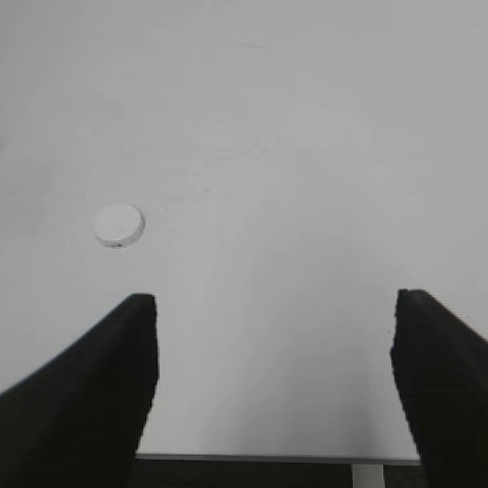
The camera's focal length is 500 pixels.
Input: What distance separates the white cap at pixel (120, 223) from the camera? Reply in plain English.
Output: Measured from the camera, the white cap at pixel (120, 223) is 41 centimetres away.
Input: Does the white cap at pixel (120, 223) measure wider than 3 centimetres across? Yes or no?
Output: Yes.
